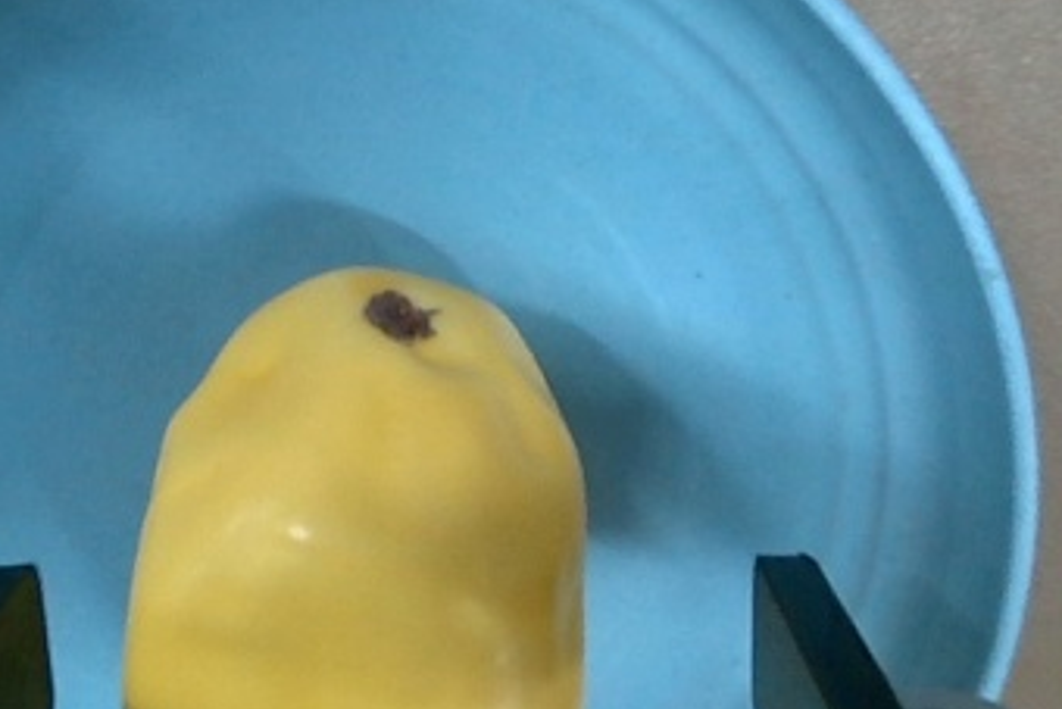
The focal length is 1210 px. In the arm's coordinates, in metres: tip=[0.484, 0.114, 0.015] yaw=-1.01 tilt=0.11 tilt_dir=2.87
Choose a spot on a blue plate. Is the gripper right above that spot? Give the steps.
Blue plate: pixel (142, 39)
Spot straight below the gripper: (399, 672)
Offset right in the image ≈ -0.034 m
Offset up in the image ≈ 0.085 m
Image right, in the arm's axes = (cos(yaw), sin(yaw)) = (cos(-1.01), sin(-1.01)) = (0.532, -0.847)
Image up, in the arm's axes = (-sin(yaw), cos(yaw)) = (0.847, 0.532)
Move = offset right · image right + offset up · image up = -0.034 · (0.532, -0.847) + 0.085 · (0.847, 0.532) = (0.054, 0.074) m
New position = tip + move = (0.484, 0.114) + (0.054, 0.074) = (0.538, 0.188) m
Distance to move = √(0.054² + 0.074²) = 0.092 m
Lined up (within 0.02 m)? 0.092 ≥ 0.02, so no
